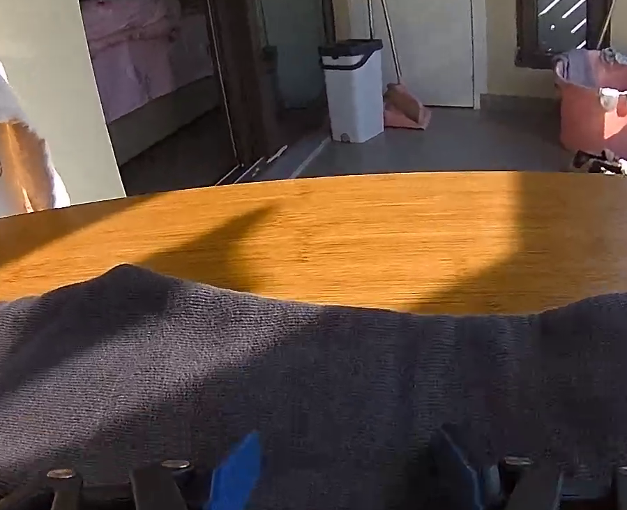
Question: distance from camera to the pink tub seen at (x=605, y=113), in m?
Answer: around 1.51 m

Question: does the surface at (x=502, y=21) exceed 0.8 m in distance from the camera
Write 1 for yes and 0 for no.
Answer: 1

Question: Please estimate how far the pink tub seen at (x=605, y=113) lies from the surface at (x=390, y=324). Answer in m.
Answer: around 1.69 m

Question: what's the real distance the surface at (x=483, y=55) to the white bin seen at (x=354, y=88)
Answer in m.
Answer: around 0.71 m

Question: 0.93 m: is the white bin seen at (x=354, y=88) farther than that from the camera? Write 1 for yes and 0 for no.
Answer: 1

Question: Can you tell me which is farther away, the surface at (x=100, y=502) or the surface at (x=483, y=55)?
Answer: the surface at (x=483, y=55)

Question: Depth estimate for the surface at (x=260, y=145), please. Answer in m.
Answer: around 1.72 m

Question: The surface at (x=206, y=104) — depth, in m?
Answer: around 2.30 m

